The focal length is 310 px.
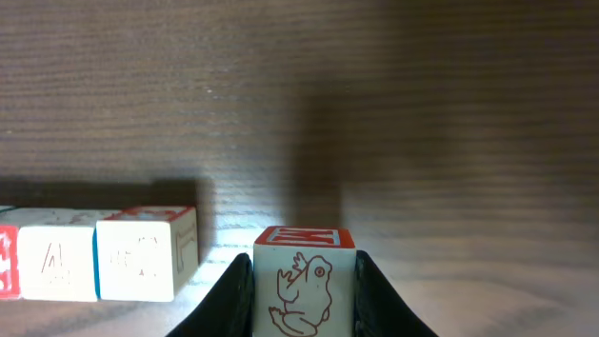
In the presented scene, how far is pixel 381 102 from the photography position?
5.37 inches

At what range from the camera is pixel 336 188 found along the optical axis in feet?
0.460

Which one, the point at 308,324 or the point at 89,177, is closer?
the point at 308,324

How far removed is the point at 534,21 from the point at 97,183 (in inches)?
8.22

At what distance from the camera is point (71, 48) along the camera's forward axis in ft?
0.461

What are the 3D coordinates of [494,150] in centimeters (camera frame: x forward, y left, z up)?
(13.6, -8.6, 0.8)

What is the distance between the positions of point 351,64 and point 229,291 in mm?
106

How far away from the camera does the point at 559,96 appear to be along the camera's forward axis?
5.23 inches

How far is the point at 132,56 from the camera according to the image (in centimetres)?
14.0

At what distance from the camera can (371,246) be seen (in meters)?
0.141

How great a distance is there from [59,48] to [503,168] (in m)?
0.209

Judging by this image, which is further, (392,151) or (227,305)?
(392,151)

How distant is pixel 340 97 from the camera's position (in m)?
0.137

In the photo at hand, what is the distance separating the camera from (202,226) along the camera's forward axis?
14.4 centimetres

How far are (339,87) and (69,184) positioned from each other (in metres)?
0.135

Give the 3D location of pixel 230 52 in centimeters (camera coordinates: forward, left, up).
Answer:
(13.8, 3.1, 5.2)

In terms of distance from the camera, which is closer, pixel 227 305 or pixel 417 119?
pixel 227 305

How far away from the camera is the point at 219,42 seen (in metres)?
0.137

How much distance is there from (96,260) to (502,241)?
17.1 cm

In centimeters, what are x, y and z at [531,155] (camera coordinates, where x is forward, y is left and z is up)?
(13.5, -10.2, 0.6)
